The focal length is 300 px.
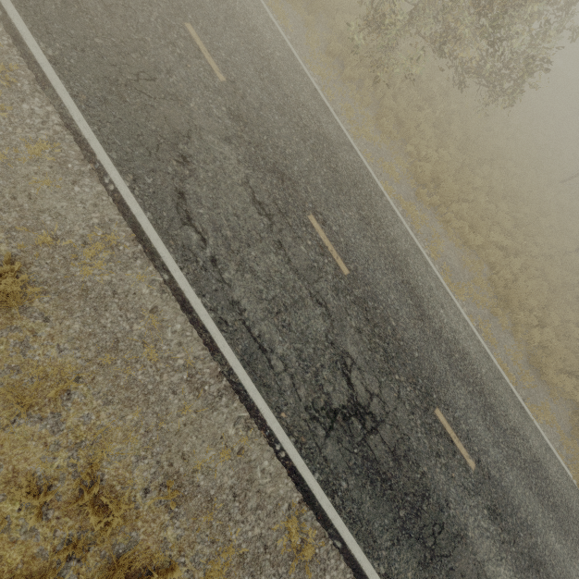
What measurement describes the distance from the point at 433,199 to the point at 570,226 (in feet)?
43.3

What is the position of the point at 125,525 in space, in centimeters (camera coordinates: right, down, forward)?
(-234, 337, 418)

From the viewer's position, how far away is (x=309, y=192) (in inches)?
307

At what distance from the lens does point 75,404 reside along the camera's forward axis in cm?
435

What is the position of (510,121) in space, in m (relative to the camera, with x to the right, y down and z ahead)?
(13.77, -10.47, 18.61)

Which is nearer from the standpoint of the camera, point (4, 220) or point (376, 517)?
point (4, 220)

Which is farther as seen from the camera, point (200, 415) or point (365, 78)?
point (365, 78)

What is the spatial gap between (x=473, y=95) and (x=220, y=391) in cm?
2093

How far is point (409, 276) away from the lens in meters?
8.78

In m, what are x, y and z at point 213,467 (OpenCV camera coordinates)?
(-1.28, 2.99, 4.94)

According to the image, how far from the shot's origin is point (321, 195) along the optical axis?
7.99 meters

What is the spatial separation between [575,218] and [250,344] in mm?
23754

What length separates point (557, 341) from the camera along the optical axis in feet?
39.7

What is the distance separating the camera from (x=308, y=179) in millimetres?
7944

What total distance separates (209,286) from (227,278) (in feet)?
1.34

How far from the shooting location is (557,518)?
8.45 metres

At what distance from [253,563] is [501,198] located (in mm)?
17699

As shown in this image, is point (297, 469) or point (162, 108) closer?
point (297, 469)

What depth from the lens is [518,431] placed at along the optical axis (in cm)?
893

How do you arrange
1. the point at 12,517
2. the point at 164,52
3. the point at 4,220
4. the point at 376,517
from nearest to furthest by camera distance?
the point at 12,517, the point at 4,220, the point at 376,517, the point at 164,52

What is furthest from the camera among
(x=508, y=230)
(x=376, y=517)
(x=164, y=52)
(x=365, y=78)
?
(x=508, y=230)

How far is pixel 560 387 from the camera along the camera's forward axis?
426 inches

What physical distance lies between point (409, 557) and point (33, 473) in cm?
680
